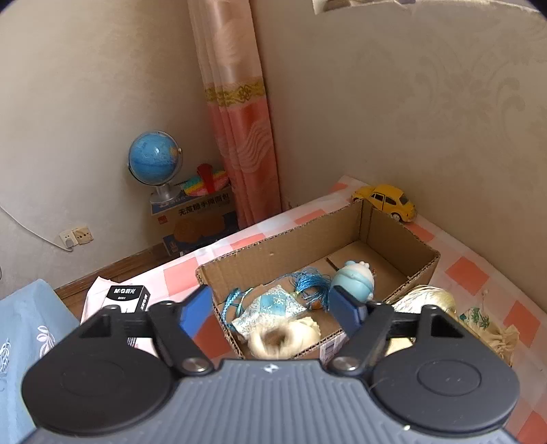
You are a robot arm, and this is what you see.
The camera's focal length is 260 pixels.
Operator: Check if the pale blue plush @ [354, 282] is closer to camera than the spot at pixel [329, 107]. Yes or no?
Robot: Yes
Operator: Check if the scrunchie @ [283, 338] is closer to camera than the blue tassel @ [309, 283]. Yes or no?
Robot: Yes
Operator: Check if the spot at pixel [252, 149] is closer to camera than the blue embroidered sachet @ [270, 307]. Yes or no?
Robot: No
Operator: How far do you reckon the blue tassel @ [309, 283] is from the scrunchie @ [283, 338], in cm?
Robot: 8.7 centimeters
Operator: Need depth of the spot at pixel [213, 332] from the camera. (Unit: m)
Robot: 0.271 meters
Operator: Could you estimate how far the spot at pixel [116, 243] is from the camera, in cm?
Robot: 108.4 centimeters
